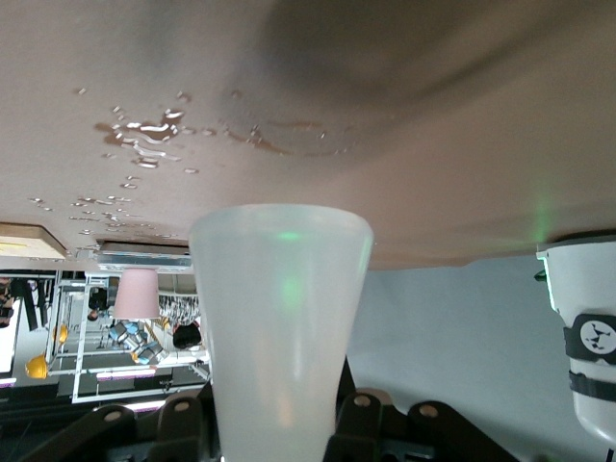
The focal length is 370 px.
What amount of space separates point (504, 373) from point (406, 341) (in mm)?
516

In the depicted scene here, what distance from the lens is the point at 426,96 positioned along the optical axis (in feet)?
0.470

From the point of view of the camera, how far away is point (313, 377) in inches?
4.55

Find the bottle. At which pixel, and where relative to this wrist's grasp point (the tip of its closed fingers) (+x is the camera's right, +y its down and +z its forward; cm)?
(278, 318), offset (0.1, -3.4, -5.2)

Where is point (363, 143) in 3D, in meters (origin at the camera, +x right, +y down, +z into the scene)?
(0.027, -0.045, 0.191)

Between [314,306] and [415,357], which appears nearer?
[314,306]

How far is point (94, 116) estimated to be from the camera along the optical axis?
0.542 ft

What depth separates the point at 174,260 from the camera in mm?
621

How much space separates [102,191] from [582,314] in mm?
534

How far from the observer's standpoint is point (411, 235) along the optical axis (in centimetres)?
49.7

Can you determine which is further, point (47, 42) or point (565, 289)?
point (565, 289)

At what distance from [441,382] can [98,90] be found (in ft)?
5.860

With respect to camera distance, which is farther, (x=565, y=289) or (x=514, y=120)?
(x=565, y=289)

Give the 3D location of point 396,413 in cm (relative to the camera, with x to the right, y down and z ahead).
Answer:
(2.6, 5.4, 11.2)

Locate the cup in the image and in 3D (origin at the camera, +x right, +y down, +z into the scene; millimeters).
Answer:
(138, 295), at (-288, 104, 619)

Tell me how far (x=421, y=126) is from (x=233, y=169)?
0.119 m

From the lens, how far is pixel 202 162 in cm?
22.2

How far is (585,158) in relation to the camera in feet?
0.672

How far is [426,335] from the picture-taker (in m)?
1.728
